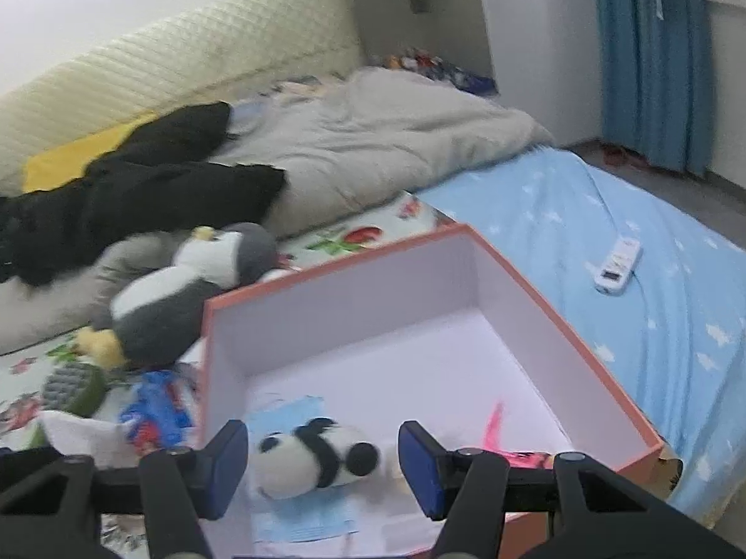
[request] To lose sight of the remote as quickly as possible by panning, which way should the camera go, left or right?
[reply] Left.
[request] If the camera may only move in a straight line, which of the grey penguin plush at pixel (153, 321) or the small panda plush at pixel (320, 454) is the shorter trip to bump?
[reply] The small panda plush.
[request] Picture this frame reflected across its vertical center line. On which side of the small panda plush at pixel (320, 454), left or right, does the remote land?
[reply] Left.
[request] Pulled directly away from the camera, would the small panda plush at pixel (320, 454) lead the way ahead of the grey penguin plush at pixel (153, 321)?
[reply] No.
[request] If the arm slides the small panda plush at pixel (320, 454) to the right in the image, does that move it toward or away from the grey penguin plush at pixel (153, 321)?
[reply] Away from.
